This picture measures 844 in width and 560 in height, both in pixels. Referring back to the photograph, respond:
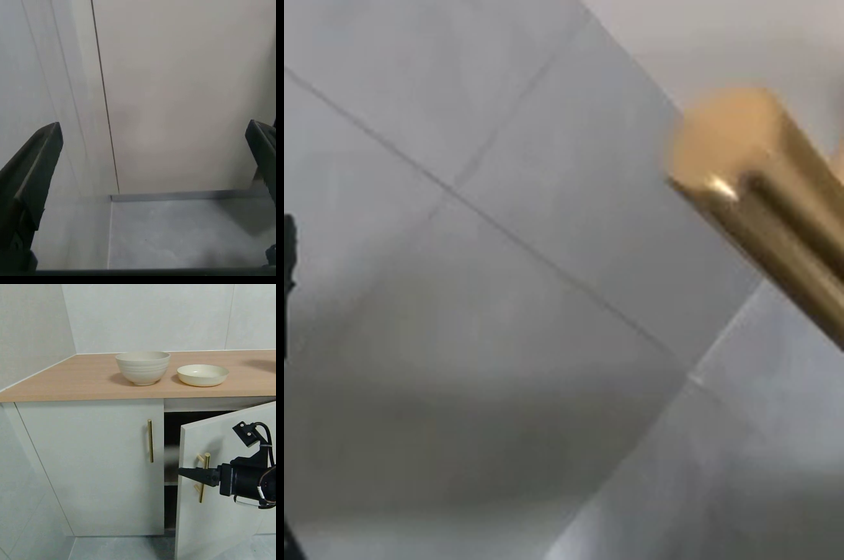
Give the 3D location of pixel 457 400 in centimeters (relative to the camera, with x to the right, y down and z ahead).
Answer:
(-9.5, 10.9, 76.9)

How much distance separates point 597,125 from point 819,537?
0.43m

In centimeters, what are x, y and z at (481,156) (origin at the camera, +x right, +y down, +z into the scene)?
(-6.2, -9.4, 64.4)

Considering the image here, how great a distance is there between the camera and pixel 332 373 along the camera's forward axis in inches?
27.36

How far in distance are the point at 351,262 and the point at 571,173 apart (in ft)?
0.61

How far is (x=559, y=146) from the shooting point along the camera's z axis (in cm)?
66.9

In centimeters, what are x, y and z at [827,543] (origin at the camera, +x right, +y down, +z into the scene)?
(24.1, 24.1, 78.3)

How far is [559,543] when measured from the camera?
92.3 cm

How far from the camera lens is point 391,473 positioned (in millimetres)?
777

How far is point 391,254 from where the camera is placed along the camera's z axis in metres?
0.66

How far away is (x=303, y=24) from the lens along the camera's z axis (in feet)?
1.77

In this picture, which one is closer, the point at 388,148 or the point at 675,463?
the point at 388,148

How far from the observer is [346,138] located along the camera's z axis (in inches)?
23.31

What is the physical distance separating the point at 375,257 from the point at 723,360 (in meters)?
0.40

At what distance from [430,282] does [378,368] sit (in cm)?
8.9

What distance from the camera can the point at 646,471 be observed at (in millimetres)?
919

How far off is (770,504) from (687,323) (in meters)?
0.19

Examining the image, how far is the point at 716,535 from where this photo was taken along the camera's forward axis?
861mm

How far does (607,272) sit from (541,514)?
292mm
